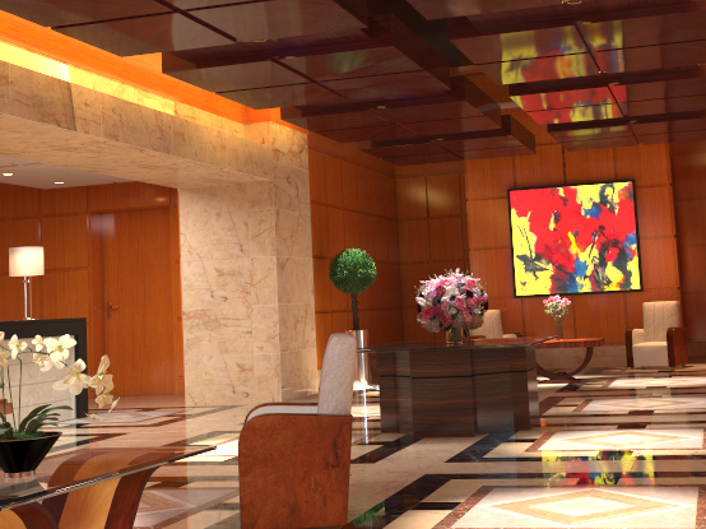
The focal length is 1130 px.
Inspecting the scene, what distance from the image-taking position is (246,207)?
46.7ft

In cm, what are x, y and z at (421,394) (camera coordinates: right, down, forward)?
(57, 108, 948)

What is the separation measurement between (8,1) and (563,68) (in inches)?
209

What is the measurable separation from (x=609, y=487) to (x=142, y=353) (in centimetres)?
1096

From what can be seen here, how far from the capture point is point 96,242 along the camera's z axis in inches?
652

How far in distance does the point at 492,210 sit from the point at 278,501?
12854 millimetres

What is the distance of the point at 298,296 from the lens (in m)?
14.8

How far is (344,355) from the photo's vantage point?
575 cm

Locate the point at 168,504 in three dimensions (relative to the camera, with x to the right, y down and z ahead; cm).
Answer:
(-109, 141, 684)

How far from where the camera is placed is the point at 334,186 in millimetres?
17440

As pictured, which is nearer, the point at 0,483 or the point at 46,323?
the point at 0,483

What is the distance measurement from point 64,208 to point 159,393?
3019 millimetres

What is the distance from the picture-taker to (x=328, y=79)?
10.7 m

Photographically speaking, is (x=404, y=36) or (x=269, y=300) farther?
(x=269, y=300)

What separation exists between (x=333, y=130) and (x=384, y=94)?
7.54 ft

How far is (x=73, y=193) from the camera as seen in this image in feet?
54.2

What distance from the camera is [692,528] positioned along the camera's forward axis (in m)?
5.29

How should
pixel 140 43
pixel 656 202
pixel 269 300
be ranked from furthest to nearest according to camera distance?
pixel 656 202 > pixel 269 300 > pixel 140 43

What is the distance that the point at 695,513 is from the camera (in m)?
5.65

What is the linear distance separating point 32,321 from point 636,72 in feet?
22.8

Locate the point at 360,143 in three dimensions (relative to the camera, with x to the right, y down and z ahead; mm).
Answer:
(98, -1681, 15597)

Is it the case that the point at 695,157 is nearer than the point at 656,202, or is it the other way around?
the point at 656,202

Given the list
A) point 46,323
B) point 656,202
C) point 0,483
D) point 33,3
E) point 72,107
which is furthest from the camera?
point 656,202
